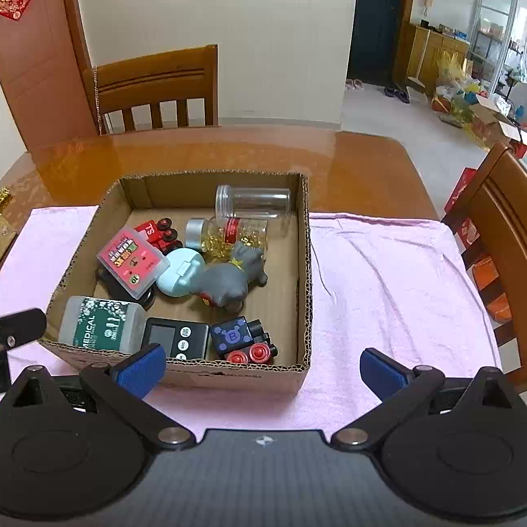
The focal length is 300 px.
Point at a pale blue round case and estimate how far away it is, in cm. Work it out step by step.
Position in the image: (180, 271)
Opposite edges: (173, 297), (189, 248)
Size in the image = sqrt((189 - 173)^2 + (297 - 248)^2) = 52 px
Actual size: about 5.7 cm
Distance from the camera = focal length * actual size / size in the image = 300 * 5.7 / 52 = 32.9 cm
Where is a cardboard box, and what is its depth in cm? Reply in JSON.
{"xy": [307, 283], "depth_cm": 26.1}
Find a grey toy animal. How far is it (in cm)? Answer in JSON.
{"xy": [230, 278], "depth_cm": 28.5}
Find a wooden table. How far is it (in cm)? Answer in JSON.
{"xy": [233, 149], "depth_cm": 51.5}
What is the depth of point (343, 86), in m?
1.708
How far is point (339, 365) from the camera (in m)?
0.295
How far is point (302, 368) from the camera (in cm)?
21.7
